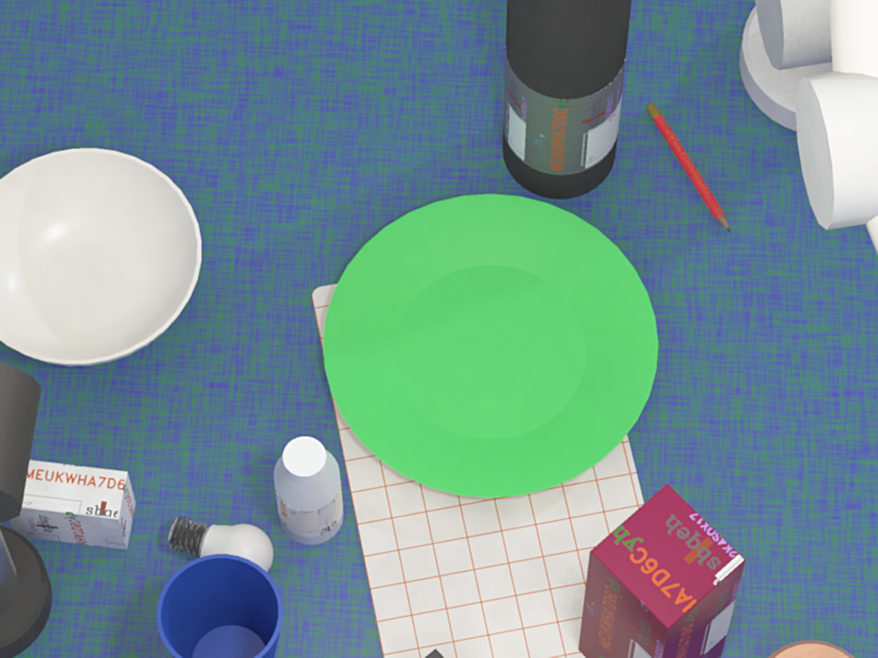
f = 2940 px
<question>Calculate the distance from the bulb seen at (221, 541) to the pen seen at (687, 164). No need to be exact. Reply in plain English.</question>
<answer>Approximately 0.5 m.</answer>
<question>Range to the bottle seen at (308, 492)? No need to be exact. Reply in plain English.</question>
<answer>Roughly 2.1 m from the viewpoint.</answer>
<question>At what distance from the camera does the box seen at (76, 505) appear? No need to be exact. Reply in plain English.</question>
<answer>2.1 m from the camera.</answer>
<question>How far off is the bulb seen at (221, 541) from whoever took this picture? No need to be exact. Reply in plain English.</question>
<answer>2.1 m or so.</answer>
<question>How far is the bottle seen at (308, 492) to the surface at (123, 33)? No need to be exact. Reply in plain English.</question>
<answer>Roughly 0.5 m in a straight line.</answer>
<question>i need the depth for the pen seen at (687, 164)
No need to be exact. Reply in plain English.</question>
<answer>About 2.3 m.</answer>
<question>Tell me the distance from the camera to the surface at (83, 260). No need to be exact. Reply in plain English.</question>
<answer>Looks like 2.2 m.</answer>
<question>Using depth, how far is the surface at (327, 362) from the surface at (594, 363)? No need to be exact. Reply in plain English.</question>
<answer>About 0.2 m.</answer>
